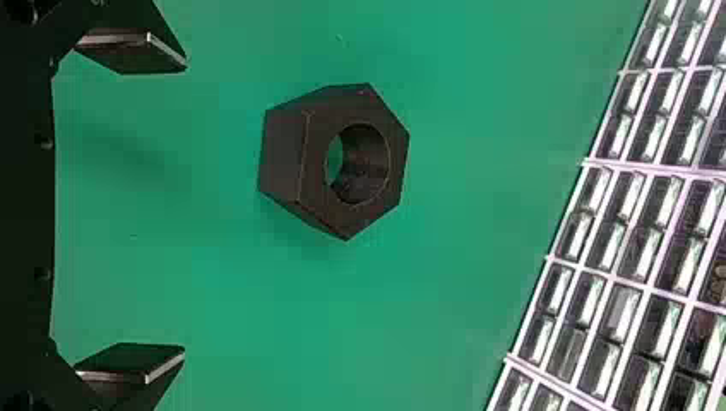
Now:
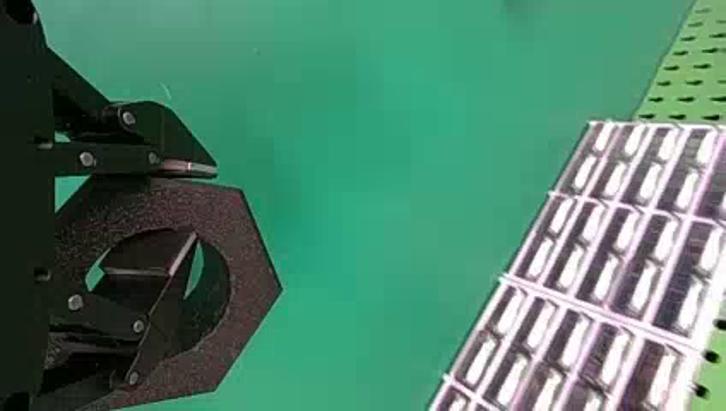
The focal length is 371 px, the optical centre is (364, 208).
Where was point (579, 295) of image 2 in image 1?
[664, 161]
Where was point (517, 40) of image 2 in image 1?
out of view
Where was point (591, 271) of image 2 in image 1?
[672, 137]
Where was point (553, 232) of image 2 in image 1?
[630, 108]
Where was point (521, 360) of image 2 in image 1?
[619, 229]
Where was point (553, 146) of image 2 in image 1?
[620, 23]
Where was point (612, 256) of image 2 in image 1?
[696, 118]
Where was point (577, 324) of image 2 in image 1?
[670, 187]
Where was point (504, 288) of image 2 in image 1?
[587, 171]
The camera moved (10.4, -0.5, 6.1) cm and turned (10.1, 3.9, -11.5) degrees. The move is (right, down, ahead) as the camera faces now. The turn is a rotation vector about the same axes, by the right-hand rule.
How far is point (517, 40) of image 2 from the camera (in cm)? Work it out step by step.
In image 1: out of view, so can't triangulate
Depth by eye ≈ 44.9 cm
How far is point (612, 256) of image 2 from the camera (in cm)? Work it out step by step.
In image 1: (696, 118)
Lens distortion: small
Corrected for the turn = (696, 118) rotated by (-10.1, -3.9, 11.5) degrees = (654, 248)
Shift in x = 654 − 612 = 42 px
Pixels from centre = 654 − 364 = 290 px
Depth = (focal length × move right − pixels from centre × move ahead) / shift = (371 × 10.4 − 290 × 6.1) / 42 = (3858.4 − 1769) / 42 = 2089.4 / 42 = 49.7 cm
